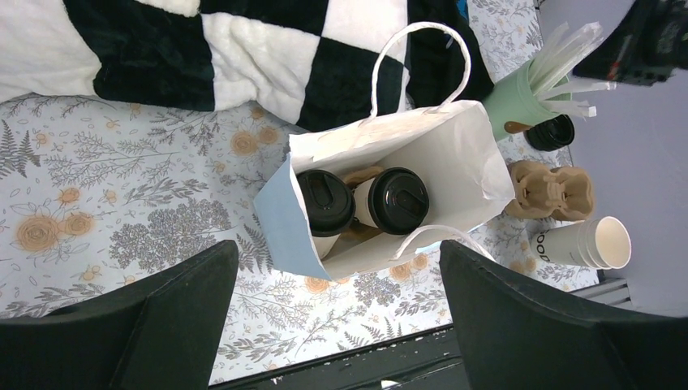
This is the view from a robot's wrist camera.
**At which pixel can you see the bag, and how far away, in centimetres? It may not be in the frame, in which case answer N/A.**
(457, 155), 41 centimetres

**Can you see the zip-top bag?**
Nope

